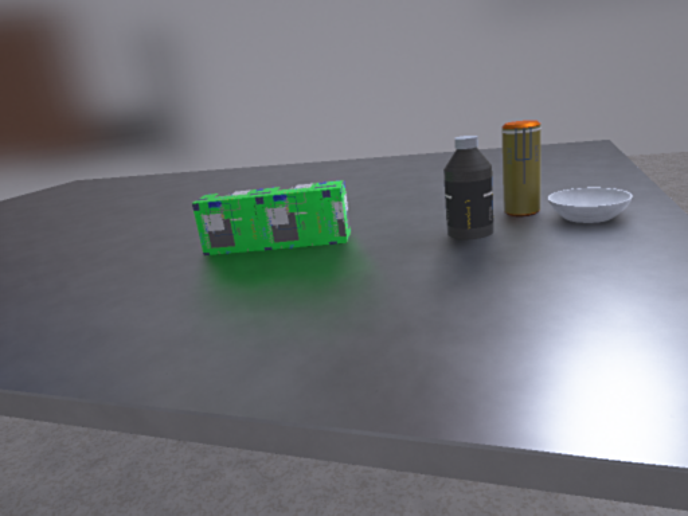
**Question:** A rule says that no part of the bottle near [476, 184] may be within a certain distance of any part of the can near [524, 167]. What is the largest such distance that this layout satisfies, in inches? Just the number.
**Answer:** 2

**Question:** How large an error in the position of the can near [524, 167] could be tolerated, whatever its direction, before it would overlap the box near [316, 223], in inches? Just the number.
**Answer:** 9

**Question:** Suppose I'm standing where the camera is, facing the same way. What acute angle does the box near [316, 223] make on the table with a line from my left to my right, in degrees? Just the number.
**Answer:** 6

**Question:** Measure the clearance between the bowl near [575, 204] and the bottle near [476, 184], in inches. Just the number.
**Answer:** 3

